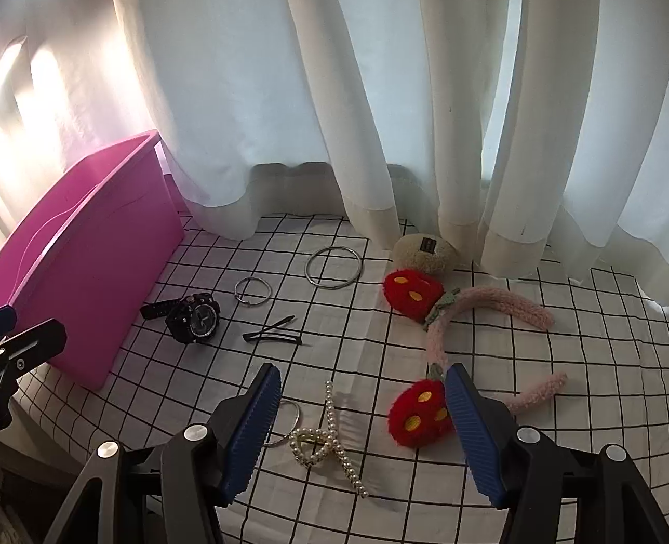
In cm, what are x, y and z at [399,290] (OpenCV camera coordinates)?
(6.8, 1.9, 33.1)

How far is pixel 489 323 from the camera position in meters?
0.322

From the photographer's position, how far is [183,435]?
7.1 centimetres

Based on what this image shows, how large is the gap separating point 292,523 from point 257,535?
3.6 centimetres

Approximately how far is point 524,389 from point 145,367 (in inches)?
17.28

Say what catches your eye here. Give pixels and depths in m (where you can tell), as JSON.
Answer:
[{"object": "pink strawberry headband", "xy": [437, 335], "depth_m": 0.292}, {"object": "beige plush pouch", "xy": [426, 251], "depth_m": 0.350}, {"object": "black watch", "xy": [192, 317], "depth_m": 0.331}, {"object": "pink tub", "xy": [80, 247]}, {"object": "pearl clip", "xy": [326, 440], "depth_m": 0.256}]

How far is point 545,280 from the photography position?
348 millimetres

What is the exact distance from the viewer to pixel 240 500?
0.758 feet

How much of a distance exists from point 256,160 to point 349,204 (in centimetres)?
16.3

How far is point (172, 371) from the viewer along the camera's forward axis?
33.3 centimetres

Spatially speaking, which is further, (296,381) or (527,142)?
(296,381)

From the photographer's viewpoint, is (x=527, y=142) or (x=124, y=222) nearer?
(x=527, y=142)

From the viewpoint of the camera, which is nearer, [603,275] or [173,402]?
[173,402]

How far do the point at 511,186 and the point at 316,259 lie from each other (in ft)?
0.834

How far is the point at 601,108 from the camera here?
208 millimetres

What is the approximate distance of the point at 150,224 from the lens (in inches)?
15.88

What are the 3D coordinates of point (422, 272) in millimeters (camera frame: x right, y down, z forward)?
(97, -1, 348)

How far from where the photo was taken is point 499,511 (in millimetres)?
192
